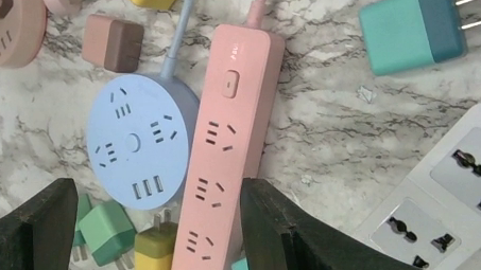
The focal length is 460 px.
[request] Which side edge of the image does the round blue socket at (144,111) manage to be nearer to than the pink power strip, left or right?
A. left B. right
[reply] A
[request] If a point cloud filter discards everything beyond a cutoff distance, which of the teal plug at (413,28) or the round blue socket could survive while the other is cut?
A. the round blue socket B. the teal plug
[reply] B
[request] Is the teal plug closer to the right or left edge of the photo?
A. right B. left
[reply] A
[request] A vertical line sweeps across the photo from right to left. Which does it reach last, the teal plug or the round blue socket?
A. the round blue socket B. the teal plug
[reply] A
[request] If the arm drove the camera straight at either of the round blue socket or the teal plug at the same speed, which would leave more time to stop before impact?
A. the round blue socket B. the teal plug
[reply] A
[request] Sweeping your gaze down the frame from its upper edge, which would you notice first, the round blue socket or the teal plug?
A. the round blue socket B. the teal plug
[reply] B
